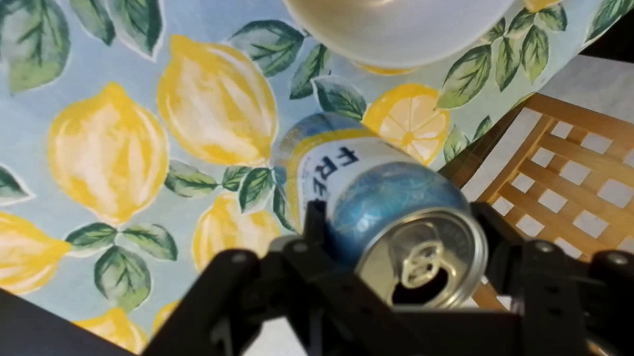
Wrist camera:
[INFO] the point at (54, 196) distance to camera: 24.2 centimeters
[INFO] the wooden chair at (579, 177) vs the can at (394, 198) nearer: The can
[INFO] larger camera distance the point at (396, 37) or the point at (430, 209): The point at (396, 37)
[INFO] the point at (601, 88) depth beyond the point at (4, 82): 103.2 centimeters
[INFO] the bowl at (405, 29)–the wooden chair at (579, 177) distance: 52.4 centimeters
